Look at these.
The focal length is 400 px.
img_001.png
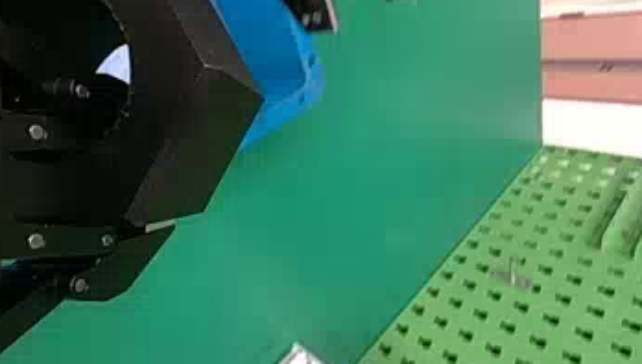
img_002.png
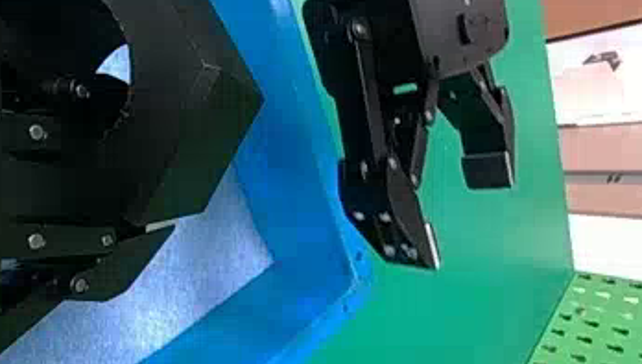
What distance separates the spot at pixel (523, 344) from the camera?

729 mm.

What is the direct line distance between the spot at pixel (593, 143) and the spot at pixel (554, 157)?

1250 mm.

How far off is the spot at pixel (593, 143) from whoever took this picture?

1790 mm.

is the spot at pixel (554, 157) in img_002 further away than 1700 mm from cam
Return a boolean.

False

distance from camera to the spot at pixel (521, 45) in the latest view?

690 mm.

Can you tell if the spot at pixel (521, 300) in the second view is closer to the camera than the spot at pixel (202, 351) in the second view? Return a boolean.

False

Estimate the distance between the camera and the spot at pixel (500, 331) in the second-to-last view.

646 mm.

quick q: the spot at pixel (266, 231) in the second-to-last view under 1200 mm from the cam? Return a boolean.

True

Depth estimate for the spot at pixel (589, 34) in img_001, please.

1766 mm.

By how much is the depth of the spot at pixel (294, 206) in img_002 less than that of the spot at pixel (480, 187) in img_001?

558 mm.

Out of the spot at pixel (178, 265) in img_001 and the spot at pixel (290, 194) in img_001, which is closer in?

The spot at pixel (178, 265) in img_001.

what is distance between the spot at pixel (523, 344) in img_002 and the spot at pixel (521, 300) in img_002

92 mm.

